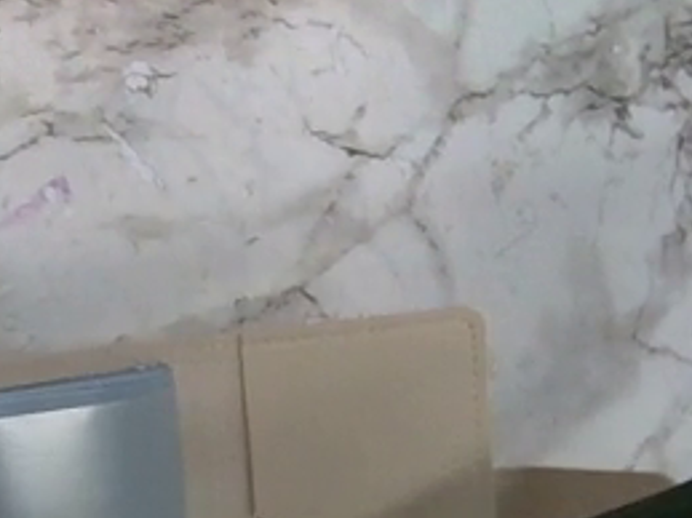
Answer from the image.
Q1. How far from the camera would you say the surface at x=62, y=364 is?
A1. 24 cm

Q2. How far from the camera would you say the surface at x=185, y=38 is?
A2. 27 cm

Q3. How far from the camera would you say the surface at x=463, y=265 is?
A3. 33 cm

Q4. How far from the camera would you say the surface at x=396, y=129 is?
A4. 31 cm

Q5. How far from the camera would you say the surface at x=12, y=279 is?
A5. 23 cm

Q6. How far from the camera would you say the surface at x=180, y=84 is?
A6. 26 cm

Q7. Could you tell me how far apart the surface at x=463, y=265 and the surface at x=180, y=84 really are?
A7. 10 cm

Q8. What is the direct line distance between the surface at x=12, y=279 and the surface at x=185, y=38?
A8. 7 cm

